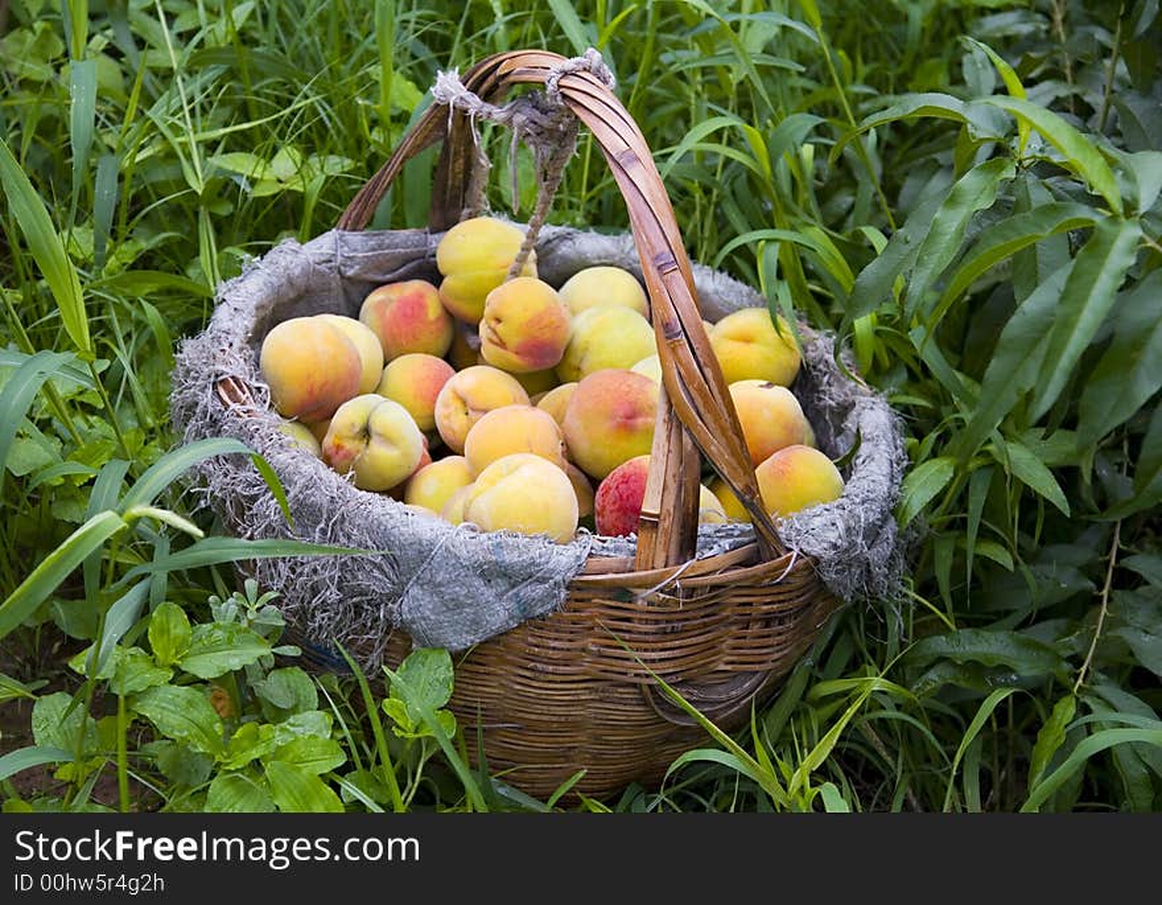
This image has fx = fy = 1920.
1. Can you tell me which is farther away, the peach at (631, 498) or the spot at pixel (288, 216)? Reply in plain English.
For the peach at (631, 498) versus the spot at pixel (288, 216), the deeper object is the spot at pixel (288, 216).
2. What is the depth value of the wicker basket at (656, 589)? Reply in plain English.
Measured from the camera, the wicker basket at (656, 589) is 40.7 in away.
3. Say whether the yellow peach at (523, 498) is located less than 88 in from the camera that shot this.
yes
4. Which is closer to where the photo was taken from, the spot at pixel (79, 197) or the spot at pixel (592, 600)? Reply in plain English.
Depth-wise, of the spot at pixel (79, 197) and the spot at pixel (592, 600), the nearer is the spot at pixel (592, 600).
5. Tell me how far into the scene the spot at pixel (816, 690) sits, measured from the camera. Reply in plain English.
Relative to the camera, the spot at pixel (816, 690) sits at a depth of 45.5 in.
